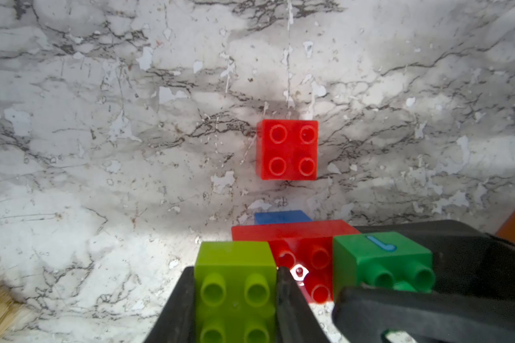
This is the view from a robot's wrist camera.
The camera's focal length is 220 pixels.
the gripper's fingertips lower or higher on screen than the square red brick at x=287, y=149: lower
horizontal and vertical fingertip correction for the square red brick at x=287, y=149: 0.030 m to the right, then 0.037 m up
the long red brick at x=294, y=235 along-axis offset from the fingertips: 0.014 m
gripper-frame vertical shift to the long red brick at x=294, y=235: 0.008 m up
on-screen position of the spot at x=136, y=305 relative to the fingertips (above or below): below
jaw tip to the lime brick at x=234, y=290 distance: 0.018 m
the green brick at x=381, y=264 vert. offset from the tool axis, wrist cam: 0.017 m up
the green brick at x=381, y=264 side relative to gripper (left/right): right
